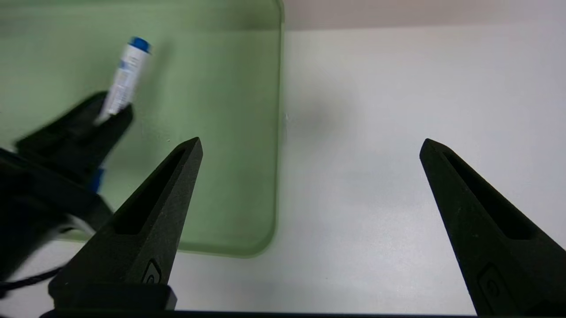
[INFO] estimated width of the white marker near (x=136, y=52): 0.7 inches
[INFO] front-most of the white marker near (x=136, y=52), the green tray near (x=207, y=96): The white marker
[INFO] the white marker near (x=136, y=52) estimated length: 2.8 inches
